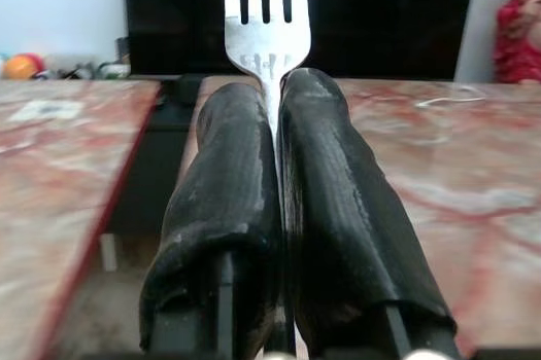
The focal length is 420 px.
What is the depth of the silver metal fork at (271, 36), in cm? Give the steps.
Real size: about 2.3 cm
Edges: (225, 36), (310, 36)
Size in the image = 310 - 225 = 85 px
Distance = focal length * real size / size in the image = 420 * 2.3 / 85 = 11.4 cm
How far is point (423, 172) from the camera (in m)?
0.49
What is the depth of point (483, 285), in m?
0.32
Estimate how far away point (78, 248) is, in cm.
36.0
